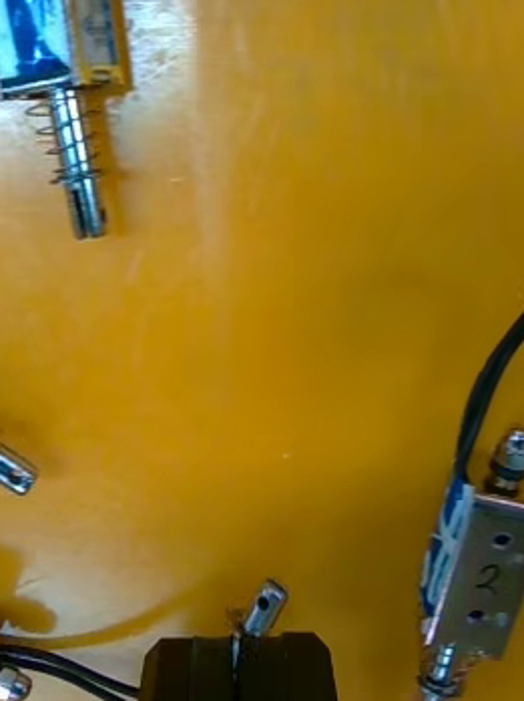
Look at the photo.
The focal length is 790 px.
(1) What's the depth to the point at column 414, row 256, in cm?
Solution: Around 13 cm.
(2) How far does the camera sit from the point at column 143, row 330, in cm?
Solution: 14 cm or so.
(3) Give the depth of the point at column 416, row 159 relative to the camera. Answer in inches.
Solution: About 5 in.
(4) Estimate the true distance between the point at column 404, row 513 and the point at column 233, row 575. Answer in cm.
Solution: Best guess: 3 cm.
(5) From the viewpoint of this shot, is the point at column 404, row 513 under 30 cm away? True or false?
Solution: true
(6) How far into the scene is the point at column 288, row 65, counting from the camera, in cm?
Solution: 12 cm.
